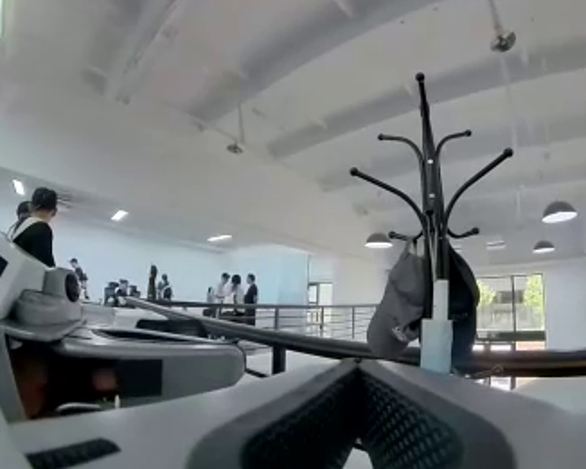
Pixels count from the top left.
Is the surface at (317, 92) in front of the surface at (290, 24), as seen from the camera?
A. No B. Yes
A
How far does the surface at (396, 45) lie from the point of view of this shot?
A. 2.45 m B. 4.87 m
A
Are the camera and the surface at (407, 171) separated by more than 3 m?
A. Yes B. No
A
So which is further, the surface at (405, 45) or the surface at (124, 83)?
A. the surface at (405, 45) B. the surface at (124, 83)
B
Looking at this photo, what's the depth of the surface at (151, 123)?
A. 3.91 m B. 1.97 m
A
